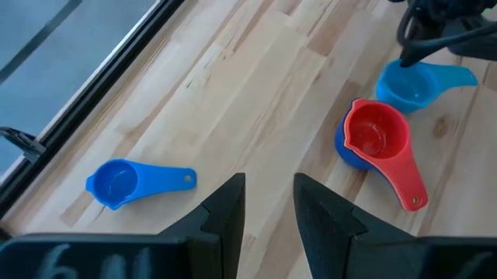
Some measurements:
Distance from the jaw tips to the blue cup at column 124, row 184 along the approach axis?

8.1 inches from the fingertips.

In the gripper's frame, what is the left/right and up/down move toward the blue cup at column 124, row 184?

Shift 7.2 inches left and 4.6 inches down.

